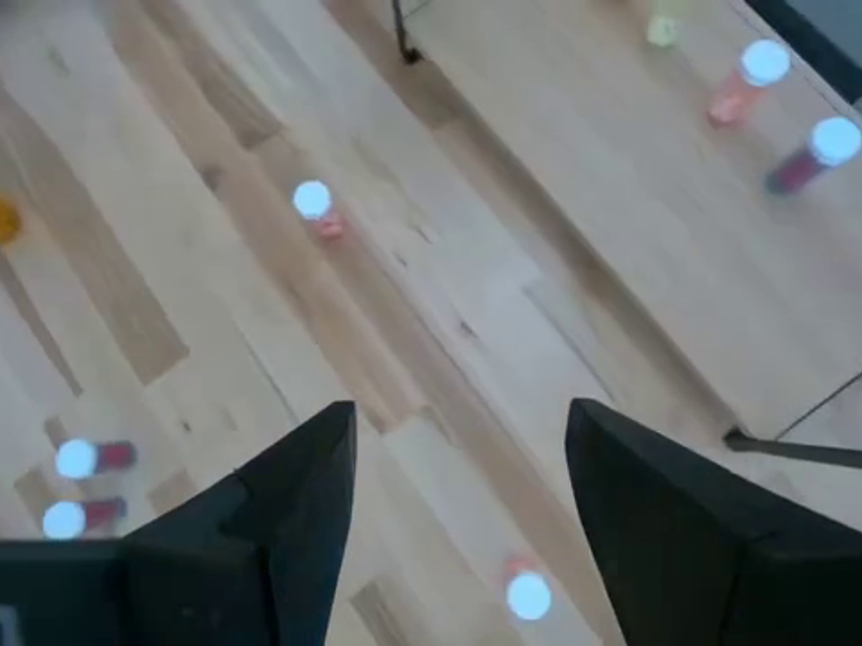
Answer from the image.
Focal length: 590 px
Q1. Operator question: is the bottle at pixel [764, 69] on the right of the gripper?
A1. Yes.

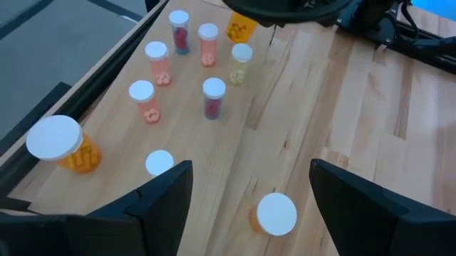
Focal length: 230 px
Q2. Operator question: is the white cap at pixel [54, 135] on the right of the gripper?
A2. No.

